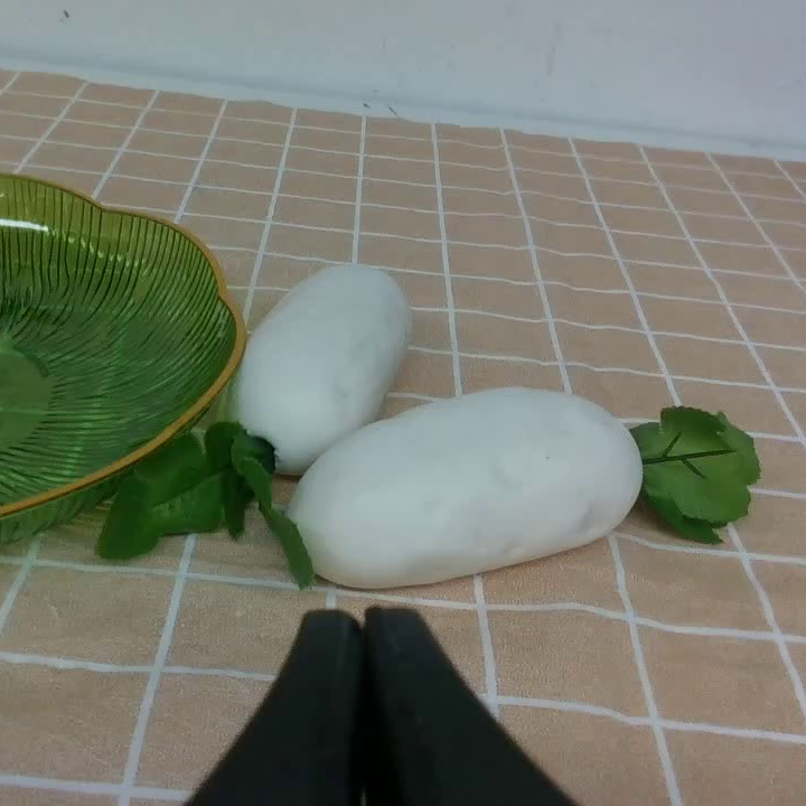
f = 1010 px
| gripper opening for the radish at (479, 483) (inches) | 2 |
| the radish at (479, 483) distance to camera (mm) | 296 |
